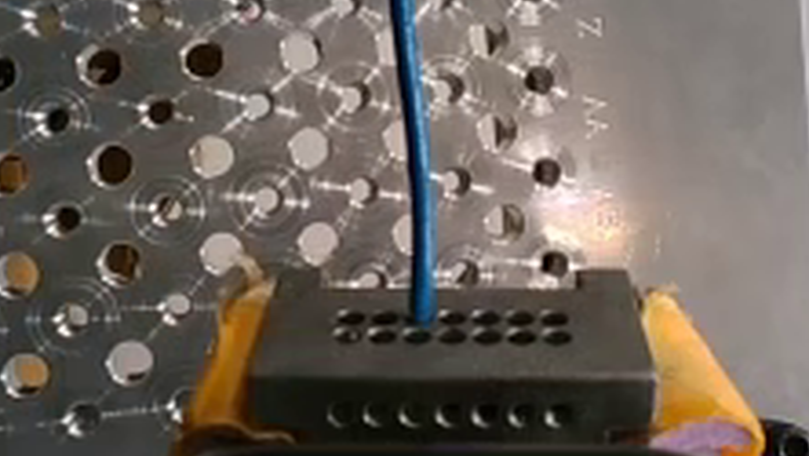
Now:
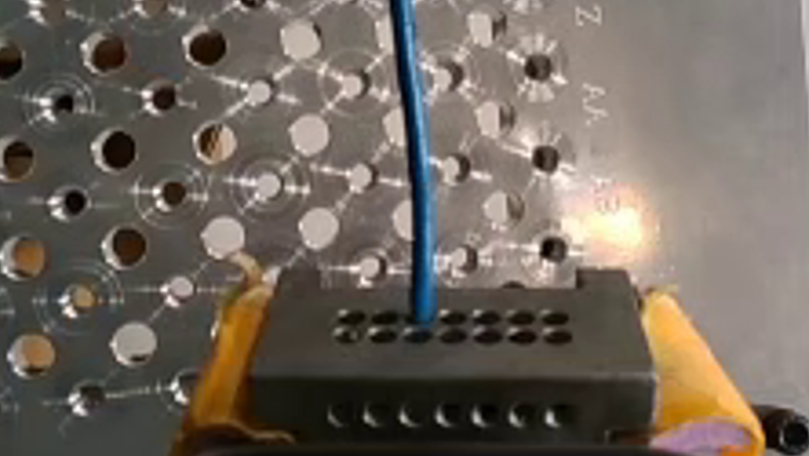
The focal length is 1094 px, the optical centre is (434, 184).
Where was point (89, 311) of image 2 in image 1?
[84, 330]
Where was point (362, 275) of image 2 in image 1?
[361, 288]
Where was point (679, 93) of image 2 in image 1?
[680, 105]
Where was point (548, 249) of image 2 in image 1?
[548, 264]
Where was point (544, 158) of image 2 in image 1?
[545, 172]
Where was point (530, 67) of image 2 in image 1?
[530, 79]
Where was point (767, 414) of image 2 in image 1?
[767, 427]
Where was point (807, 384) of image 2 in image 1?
[806, 397]
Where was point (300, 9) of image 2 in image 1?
[299, 20]
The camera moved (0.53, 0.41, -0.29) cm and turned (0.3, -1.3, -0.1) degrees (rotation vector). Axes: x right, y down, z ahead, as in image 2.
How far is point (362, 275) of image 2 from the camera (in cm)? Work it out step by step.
Same point in image 1: (361, 288)
Lens distortion: small
With the camera's turn undone = (361, 288) rotated by (-0.3, 1.3, 0.1) degrees = (386, 294)
Parallax in x = 386 − 362 = 24 px
Pixels from centre = 386 − 434 = -48 px
Depth = (focal length × move right − pixels from centre × move ahead) ÷ parallax = (1094 × 0.53 − (-48) × (-0.29)) ÷ 24 = (579.82 − 13.92) ÷ 24 = 565.9 ÷ 24 = 23.6 cm
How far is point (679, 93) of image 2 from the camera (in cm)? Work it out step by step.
Same point in image 1: (680, 105)
Lens distortion: small
With the camera's turn undone = (680, 105) rotated by (-0.3, 1.3, 0.1) degrees = (706, 111)
Parallax in x = 706 − 679 = 27 px
Pixels from centre = 706 − 434 = 272 px
Depth = (focal length × move right − pixels from centre × move ahead) ÷ parallax = (1094 × 0.53 − 272 × (-0.29)) ÷ 27 = (579.82 − (-78.88)) ÷ 27 = 658.7 ÷ 27 = 24.4 cm
